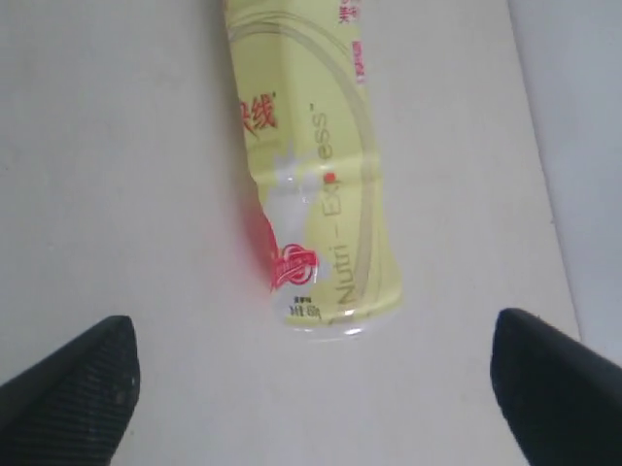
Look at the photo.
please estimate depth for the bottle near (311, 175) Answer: Somewhere near 20.6 centimeters.
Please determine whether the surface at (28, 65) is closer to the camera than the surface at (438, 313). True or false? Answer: true
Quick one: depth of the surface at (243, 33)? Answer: That's 20.7 centimeters.
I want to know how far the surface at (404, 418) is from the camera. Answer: Roughly 29.7 centimeters from the viewpoint.
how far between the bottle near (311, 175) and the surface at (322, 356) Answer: They're about 12.1 centimeters apart.
